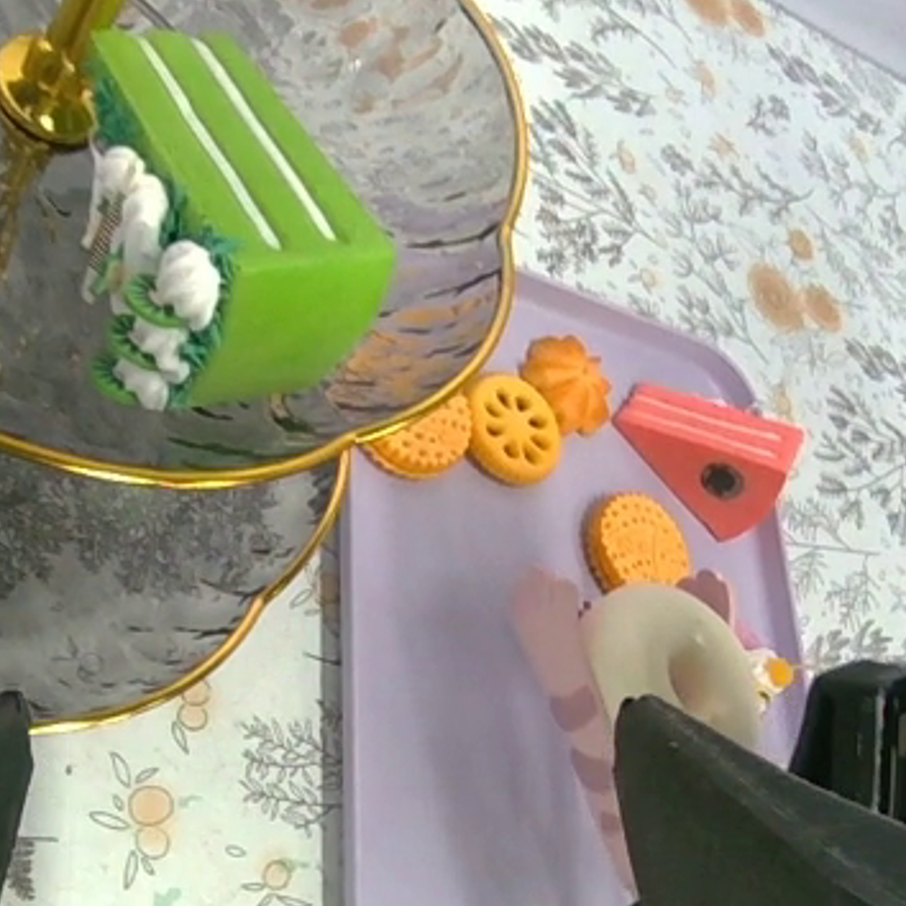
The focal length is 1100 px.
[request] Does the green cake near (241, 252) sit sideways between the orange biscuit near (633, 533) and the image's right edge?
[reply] no
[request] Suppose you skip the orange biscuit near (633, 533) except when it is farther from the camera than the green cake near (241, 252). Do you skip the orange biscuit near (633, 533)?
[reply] no
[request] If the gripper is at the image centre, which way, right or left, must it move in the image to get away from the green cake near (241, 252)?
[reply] right
